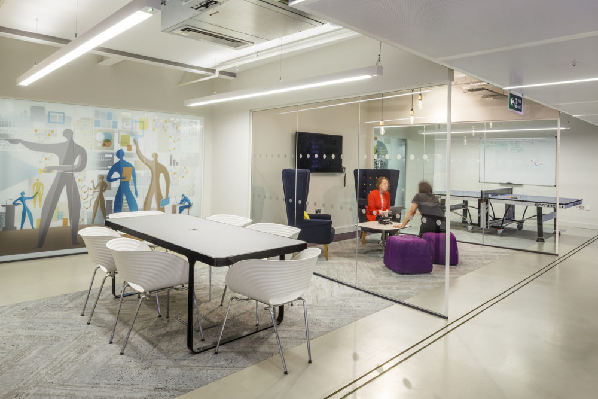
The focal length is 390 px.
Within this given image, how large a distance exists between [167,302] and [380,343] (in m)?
2.24

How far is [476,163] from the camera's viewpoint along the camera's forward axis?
7930 millimetres

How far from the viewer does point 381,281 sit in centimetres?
493

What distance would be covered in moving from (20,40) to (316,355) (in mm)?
6279

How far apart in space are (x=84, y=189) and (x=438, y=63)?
19.0 feet

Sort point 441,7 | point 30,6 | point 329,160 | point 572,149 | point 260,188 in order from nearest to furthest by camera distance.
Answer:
point 441,7
point 30,6
point 329,160
point 260,188
point 572,149

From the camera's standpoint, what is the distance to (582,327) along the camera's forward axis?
3.87 m

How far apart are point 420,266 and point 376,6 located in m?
3.60

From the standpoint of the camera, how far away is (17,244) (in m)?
6.00

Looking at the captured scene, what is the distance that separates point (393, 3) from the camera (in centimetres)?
228

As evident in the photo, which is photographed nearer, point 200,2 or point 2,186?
point 200,2

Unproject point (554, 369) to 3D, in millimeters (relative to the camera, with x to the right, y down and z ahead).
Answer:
(1994, 1329, 3047)

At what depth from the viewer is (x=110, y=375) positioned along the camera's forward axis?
9.27 feet

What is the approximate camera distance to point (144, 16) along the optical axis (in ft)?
7.93

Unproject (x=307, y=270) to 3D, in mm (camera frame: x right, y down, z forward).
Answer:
(69, 566, 3109)

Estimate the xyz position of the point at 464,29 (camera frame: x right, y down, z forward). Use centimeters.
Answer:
(113, -117, 268)

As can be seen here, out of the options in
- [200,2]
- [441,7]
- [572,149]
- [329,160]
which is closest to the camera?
[441,7]

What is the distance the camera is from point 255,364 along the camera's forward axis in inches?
119

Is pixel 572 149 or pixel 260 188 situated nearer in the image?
pixel 260 188

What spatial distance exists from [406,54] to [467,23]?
1901mm

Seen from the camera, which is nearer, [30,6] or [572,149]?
[30,6]

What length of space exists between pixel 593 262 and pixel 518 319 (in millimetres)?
3621

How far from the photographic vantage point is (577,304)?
449 cm
